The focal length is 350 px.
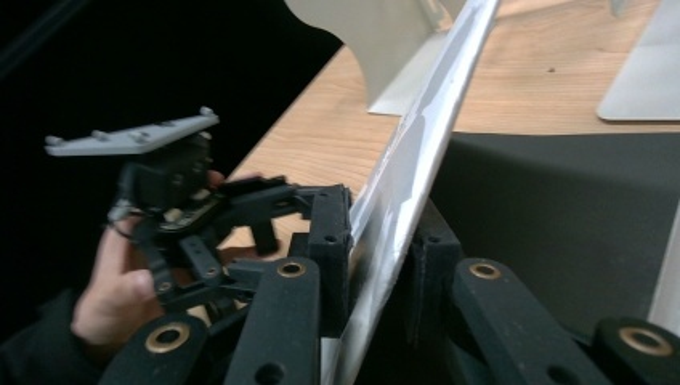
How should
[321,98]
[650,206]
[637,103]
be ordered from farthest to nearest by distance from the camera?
[321,98], [637,103], [650,206]

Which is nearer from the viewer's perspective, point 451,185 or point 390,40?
point 451,185

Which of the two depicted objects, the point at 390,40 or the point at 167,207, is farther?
the point at 390,40

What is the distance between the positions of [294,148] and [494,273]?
0.406 meters

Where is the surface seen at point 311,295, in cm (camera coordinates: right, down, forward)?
(-0.5, 1.9, 6.4)

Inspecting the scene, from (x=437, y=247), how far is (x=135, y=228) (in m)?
0.202

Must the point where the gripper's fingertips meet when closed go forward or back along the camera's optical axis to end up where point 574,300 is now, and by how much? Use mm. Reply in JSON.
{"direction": "forward", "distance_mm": 41}

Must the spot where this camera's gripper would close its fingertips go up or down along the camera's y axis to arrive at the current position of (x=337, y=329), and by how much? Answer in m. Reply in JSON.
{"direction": "down", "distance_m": 0.024}

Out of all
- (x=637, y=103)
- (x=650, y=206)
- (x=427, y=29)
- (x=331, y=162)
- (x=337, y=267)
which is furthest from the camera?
(x=427, y=29)

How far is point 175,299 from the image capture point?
0.167 meters

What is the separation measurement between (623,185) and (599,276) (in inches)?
2.02

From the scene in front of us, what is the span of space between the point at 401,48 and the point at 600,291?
12.62 inches

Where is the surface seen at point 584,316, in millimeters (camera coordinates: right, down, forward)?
(105, 53, 147)

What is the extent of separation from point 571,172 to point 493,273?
0.509 ft

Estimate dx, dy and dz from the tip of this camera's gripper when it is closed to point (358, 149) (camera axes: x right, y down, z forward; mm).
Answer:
(11, -52, 241)

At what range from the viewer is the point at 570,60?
9.63 inches

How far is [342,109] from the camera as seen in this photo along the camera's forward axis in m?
0.440

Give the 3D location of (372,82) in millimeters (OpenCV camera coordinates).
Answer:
(38, -122, 383)

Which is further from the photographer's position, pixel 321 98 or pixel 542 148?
pixel 321 98

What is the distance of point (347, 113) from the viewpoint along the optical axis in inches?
16.70

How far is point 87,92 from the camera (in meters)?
0.624

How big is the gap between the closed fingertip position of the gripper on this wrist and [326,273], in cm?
3.7

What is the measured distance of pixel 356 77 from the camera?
0.478m

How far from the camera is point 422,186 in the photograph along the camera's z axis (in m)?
0.078

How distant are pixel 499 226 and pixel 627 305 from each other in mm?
67

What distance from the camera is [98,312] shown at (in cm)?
22.9

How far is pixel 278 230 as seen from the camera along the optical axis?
345mm
